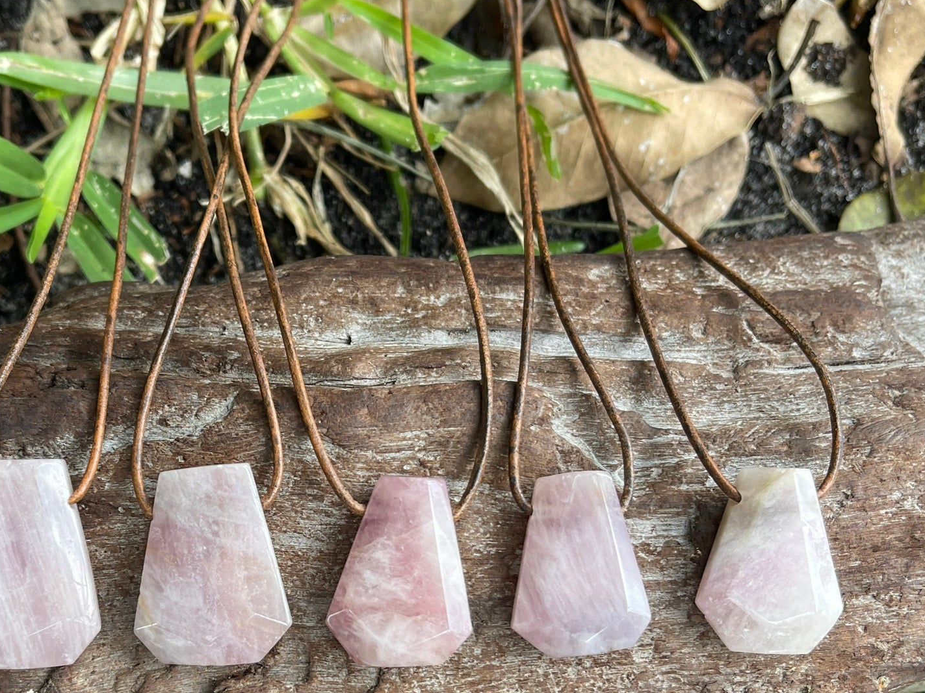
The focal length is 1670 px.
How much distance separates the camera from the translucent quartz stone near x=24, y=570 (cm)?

25.4

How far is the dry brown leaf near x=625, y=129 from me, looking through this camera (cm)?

32.0

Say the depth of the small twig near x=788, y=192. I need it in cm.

33.3

